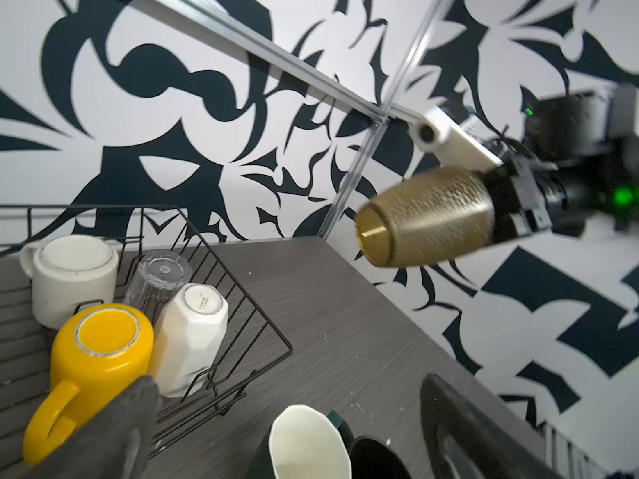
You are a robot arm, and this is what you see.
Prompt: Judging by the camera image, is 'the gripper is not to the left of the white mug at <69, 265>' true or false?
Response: true

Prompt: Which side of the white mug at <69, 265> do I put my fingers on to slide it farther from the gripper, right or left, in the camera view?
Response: right

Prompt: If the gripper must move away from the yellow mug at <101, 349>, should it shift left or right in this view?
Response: right

